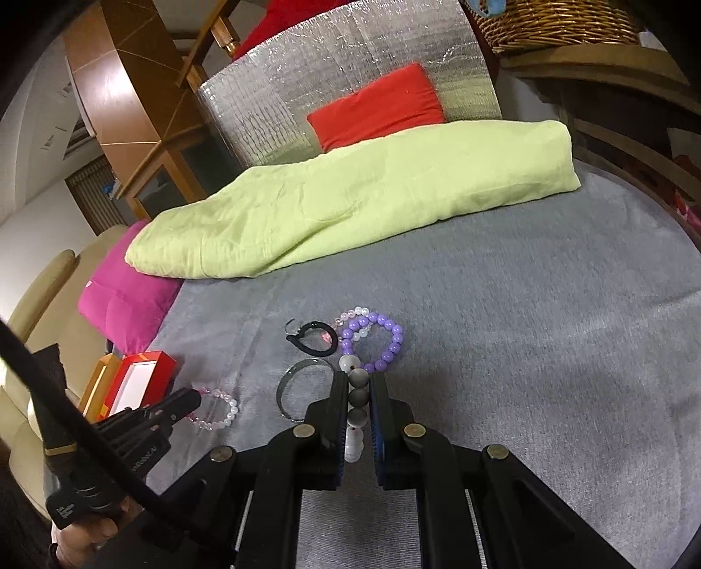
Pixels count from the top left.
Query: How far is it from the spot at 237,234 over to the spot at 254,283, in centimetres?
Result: 9.5 cm
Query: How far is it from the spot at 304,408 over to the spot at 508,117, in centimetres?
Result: 98.3 cm
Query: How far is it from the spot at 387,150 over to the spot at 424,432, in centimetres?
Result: 42.7 cm
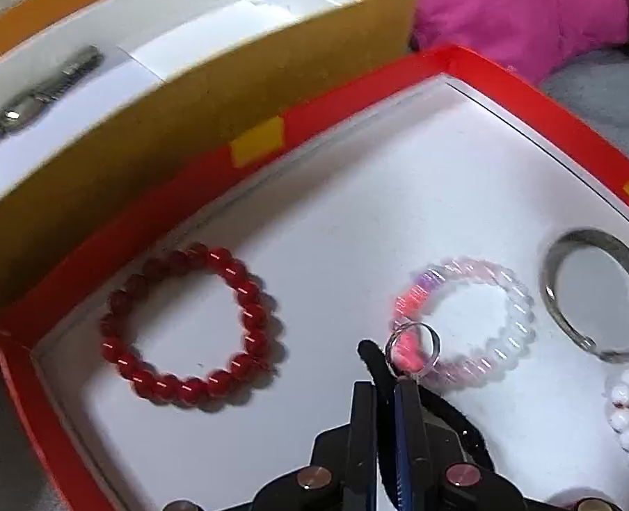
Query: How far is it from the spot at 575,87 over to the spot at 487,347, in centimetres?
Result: 24.4 cm
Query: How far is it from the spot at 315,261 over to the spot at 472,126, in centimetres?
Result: 12.0 cm
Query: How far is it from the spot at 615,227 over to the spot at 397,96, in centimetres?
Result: 13.4 cm
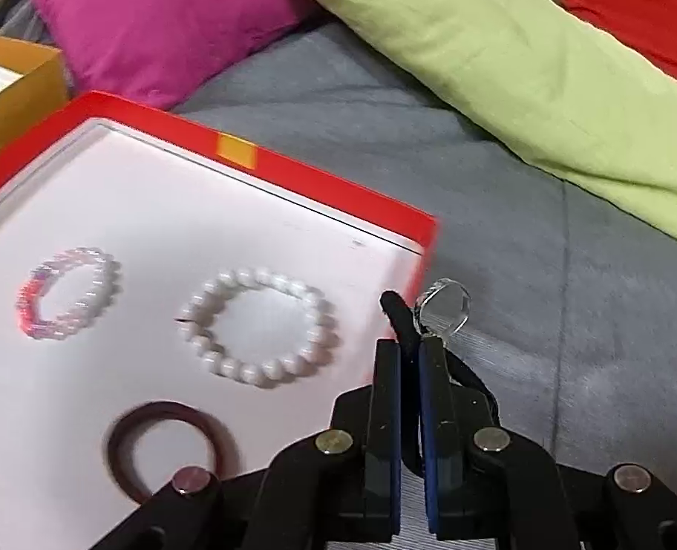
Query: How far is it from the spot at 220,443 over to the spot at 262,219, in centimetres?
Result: 13.0 cm
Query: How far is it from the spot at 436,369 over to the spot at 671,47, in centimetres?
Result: 89.6 cm
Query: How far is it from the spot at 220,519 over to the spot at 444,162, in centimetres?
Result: 32.1 cm
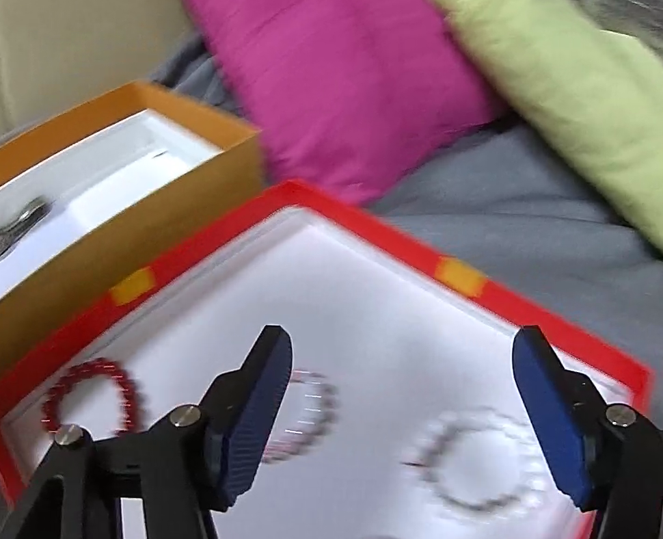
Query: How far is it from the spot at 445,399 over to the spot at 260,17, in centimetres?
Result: 32.3 cm
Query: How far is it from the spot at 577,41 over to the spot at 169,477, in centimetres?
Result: 38.8 cm
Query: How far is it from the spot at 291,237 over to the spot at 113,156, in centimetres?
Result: 19.7 cm
